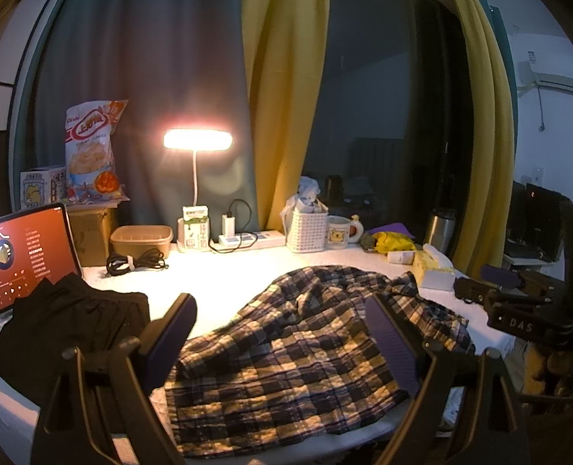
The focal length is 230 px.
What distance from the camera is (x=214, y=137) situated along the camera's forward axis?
47.0 cm

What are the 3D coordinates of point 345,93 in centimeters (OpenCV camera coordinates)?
(26.8, -62.3, 88.7)

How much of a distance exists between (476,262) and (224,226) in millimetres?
1035

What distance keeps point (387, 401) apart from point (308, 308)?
20.6 centimetres

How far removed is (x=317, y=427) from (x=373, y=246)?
55.0 cm

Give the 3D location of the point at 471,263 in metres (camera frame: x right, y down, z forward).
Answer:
(0.824, 0.134, 0.791)

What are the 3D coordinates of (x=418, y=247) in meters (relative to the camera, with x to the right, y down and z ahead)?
(0.403, 0.044, 0.627)

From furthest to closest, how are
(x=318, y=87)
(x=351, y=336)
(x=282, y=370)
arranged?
(x=318, y=87) > (x=351, y=336) > (x=282, y=370)

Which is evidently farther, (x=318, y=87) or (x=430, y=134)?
(x=430, y=134)

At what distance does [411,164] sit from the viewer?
1.12m

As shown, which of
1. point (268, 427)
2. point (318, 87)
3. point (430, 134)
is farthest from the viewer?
point (430, 134)

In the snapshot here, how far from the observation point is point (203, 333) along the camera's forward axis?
315 mm

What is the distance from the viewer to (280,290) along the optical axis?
39.4 cm

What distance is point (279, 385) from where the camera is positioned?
0.23 metres

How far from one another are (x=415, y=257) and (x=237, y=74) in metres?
0.64

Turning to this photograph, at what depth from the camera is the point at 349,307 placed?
0.32 metres

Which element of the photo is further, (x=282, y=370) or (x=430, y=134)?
(x=430, y=134)

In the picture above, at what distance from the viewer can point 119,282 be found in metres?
0.38

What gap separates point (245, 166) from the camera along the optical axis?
56.6 centimetres

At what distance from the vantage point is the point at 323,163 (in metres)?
0.95

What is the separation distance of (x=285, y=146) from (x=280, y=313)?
16.71 inches

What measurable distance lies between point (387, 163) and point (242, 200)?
822 millimetres

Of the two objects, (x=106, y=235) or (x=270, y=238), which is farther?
(x=270, y=238)
